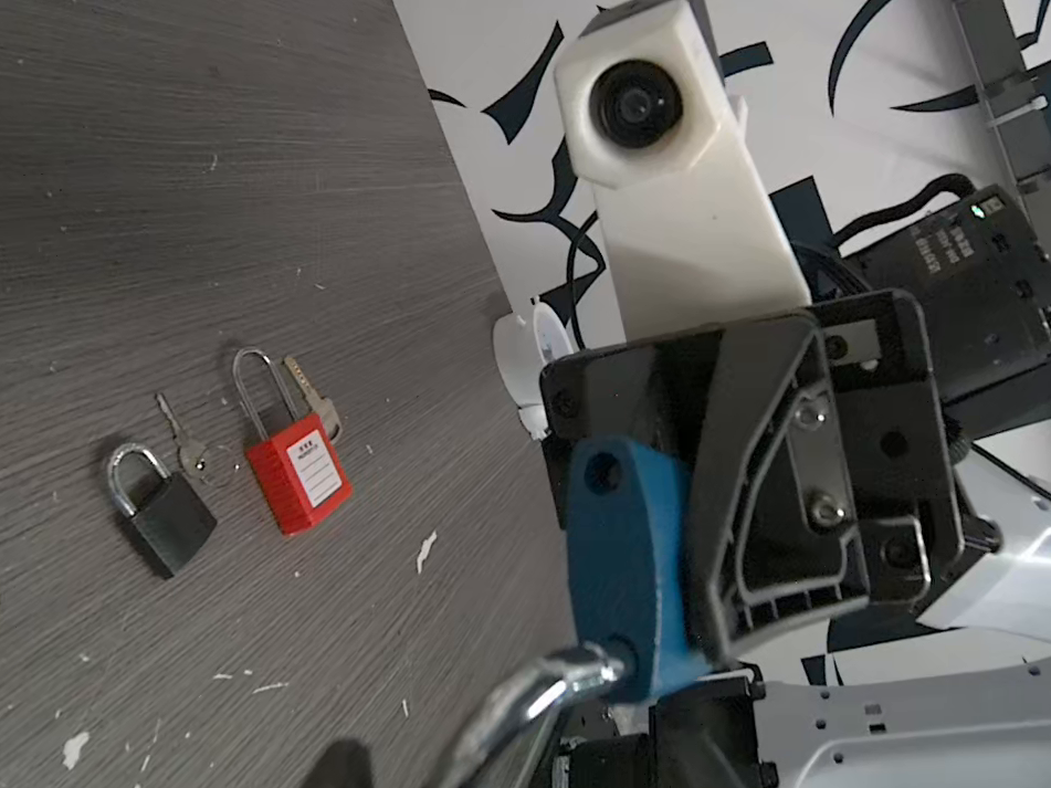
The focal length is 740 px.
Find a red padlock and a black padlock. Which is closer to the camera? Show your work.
Red padlock: at (297, 469), depth ≈ 36.1 cm
Black padlock: at (171, 519), depth ≈ 30.0 cm
Comparison: 30.0 < 36.1
Answer: black padlock
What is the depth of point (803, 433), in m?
0.170
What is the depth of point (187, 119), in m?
0.399
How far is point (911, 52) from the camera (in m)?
0.623
